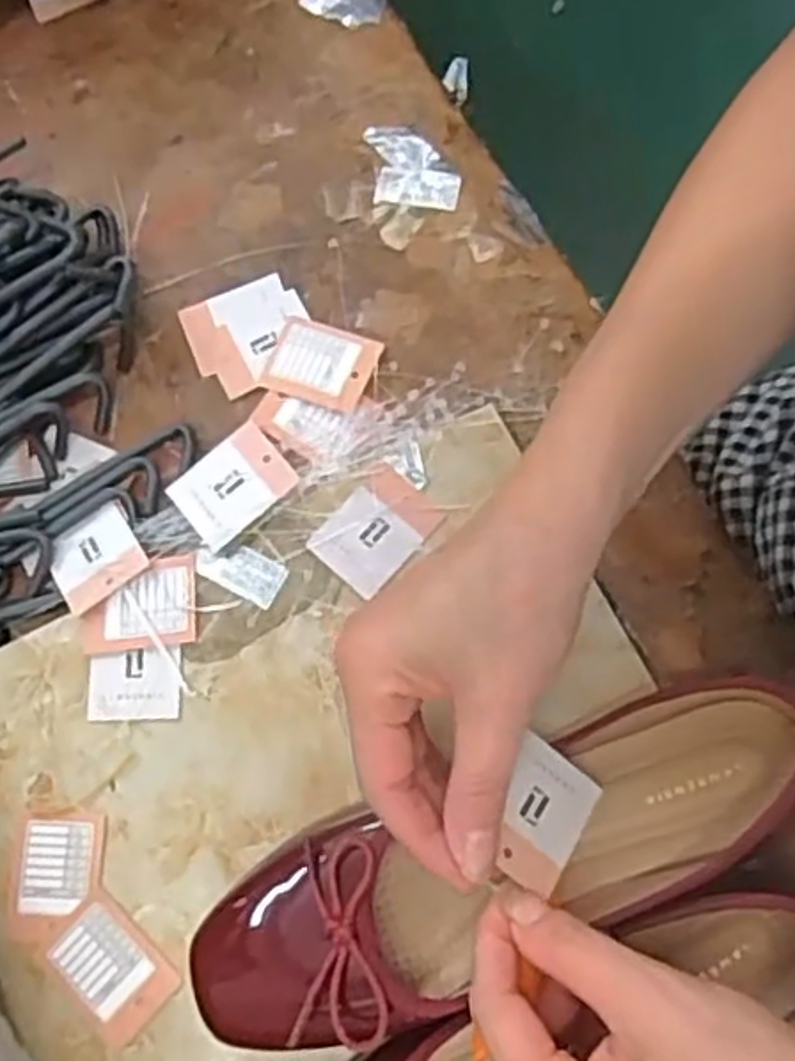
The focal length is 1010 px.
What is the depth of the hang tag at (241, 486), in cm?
43.7
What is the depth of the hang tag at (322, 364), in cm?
46.5
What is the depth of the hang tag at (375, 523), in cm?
43.4
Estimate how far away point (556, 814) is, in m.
0.345
